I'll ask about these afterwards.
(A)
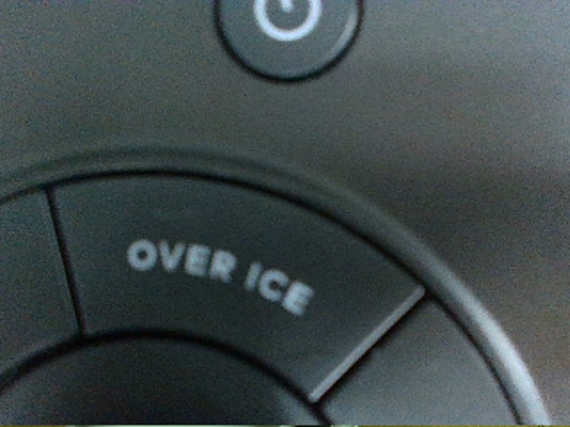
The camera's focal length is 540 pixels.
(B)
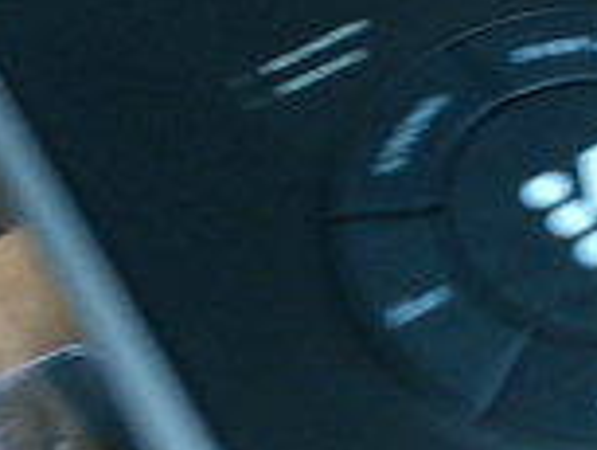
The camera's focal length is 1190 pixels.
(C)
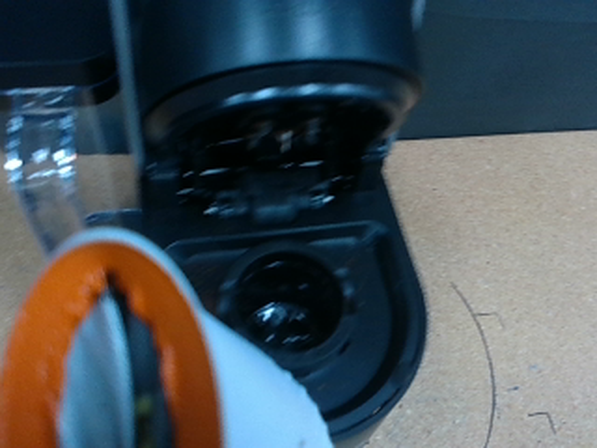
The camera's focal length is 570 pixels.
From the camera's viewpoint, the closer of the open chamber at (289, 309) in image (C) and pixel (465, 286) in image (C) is the open chamber at (289, 309) in image (C).
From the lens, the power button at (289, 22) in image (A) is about 46 millimeters away.
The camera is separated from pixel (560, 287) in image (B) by 133 millimeters.
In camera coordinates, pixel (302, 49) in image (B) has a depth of 164 millimeters.
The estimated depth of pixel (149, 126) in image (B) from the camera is 160 millimeters.
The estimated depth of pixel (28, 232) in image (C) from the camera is 548 millimeters.
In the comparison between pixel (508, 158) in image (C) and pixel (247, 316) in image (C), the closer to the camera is pixel (247, 316) in image (C).
